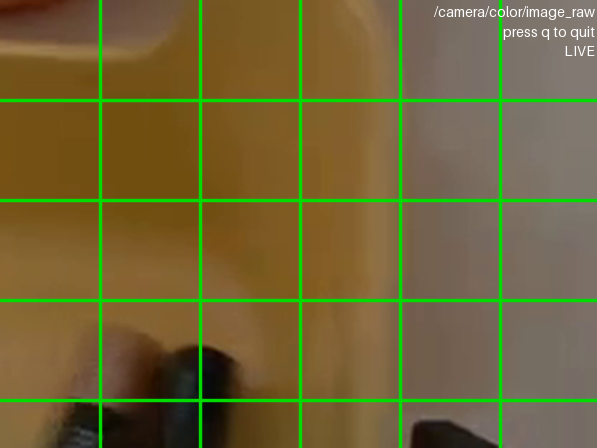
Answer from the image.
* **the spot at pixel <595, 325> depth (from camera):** 18.7 cm.
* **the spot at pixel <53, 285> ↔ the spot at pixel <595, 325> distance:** 10.8 cm.
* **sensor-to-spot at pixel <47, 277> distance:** 18.6 cm.
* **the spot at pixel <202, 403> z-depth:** 16.1 cm.
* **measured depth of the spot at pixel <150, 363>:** 16.8 cm.
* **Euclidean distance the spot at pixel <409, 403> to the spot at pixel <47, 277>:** 7.6 cm.
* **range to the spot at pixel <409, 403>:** 17.7 cm.
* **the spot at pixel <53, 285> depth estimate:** 18.5 cm.
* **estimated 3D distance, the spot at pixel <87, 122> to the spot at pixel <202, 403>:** 5.5 cm.
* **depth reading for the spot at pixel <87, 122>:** 16.7 cm.
